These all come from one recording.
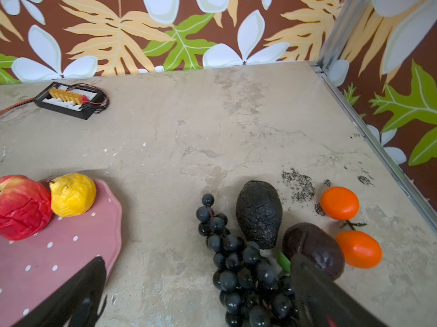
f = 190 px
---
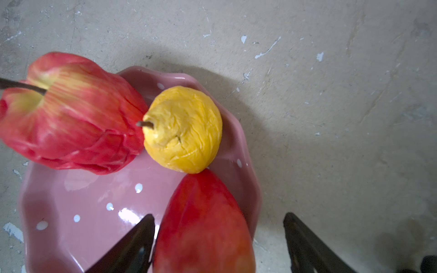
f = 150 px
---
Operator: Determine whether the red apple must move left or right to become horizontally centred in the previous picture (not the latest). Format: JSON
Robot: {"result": "right"}
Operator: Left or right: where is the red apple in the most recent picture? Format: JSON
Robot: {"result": "left"}
